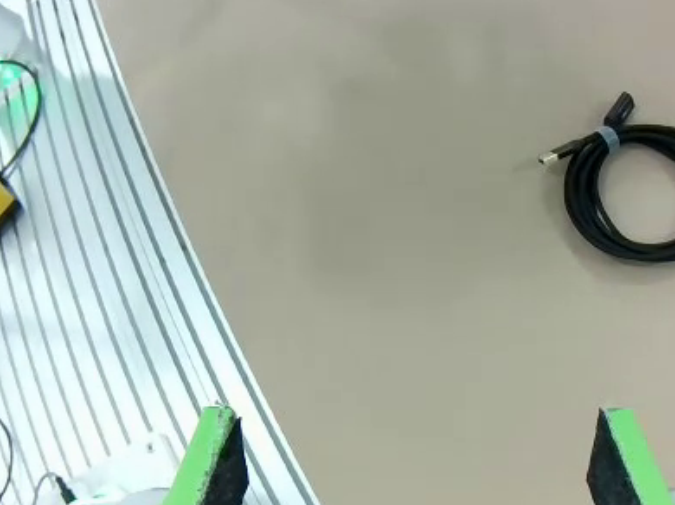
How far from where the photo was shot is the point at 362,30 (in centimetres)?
55.1

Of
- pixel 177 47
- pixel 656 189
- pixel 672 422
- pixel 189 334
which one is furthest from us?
pixel 189 334

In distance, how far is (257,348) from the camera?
1.557 feet

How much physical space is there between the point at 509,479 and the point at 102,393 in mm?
460

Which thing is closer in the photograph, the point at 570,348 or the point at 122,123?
the point at 570,348

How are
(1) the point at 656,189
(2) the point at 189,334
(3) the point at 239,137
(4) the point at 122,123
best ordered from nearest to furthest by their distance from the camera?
(1) the point at 656,189 → (3) the point at 239,137 → (2) the point at 189,334 → (4) the point at 122,123

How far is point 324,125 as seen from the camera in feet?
1.724

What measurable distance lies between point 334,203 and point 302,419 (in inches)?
6.73

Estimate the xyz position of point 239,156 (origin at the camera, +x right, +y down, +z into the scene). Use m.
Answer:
(-0.085, -0.083, 0.534)

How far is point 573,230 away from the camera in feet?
1.464

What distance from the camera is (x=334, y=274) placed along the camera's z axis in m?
0.480

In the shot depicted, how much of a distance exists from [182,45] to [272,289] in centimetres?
28.1

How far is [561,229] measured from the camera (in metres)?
0.449

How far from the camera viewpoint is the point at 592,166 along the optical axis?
0.443 m

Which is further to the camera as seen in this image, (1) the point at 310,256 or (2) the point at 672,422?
(1) the point at 310,256

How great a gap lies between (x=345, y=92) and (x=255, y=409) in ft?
1.041

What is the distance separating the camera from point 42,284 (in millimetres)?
726

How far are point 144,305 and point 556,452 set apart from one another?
468mm

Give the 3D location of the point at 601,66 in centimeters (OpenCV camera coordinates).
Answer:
(22.3, -16.1, 48.6)

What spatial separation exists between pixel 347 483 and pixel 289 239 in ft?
0.635

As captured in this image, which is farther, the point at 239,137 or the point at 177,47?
the point at 177,47

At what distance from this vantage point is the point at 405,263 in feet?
1.539

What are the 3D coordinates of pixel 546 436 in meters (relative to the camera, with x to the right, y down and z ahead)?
(0.143, 0.128, 0.405)
